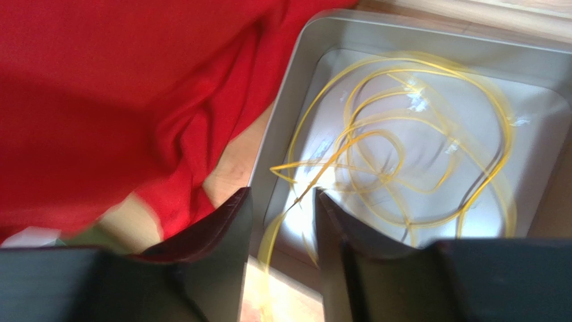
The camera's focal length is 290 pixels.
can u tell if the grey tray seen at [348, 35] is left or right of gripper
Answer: Right.
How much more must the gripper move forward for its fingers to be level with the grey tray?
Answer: 12.4 centimetres.
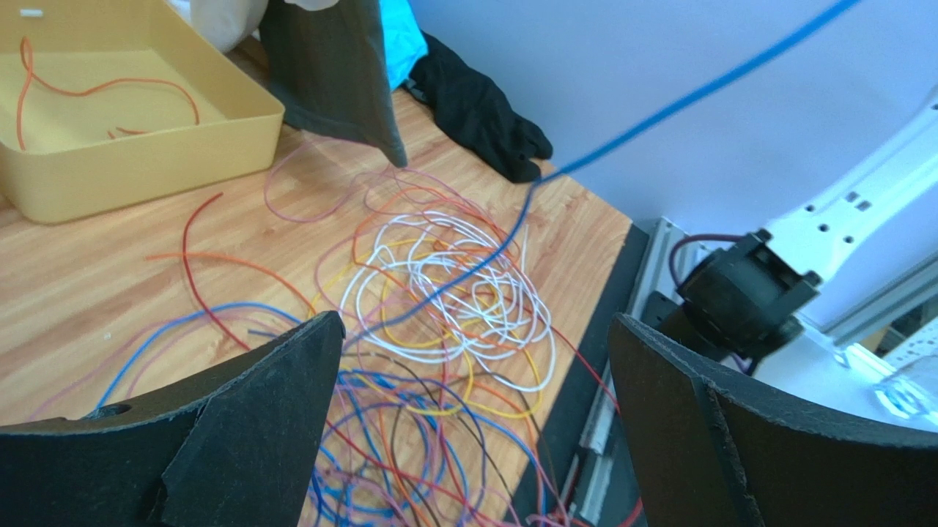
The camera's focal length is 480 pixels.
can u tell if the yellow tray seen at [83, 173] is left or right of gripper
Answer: Left.
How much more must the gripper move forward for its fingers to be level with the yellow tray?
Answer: 14.6 centimetres.
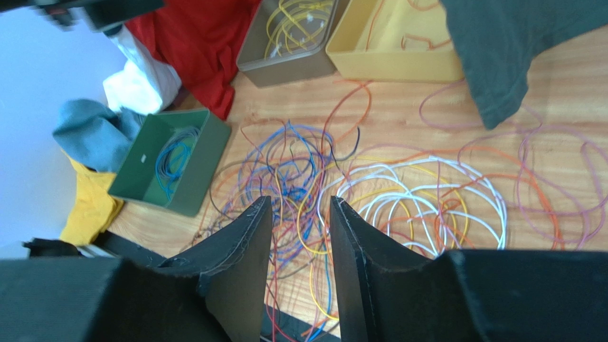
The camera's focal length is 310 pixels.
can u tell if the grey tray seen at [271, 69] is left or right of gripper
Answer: Left.
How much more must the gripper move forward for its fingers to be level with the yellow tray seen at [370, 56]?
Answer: 28.2 centimetres.
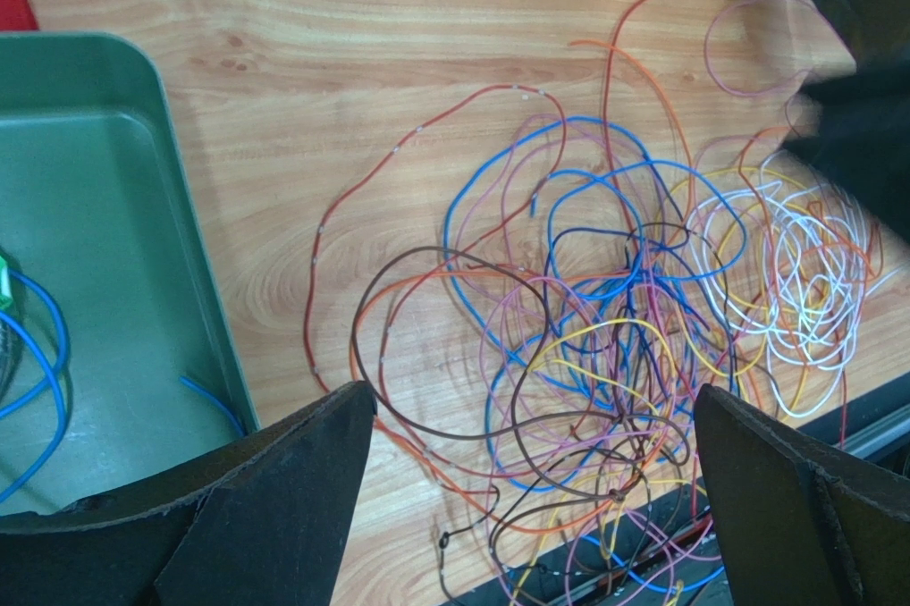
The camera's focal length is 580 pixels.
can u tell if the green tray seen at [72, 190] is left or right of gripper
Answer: Left.
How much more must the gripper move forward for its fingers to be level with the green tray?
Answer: 10.0 centimetres.
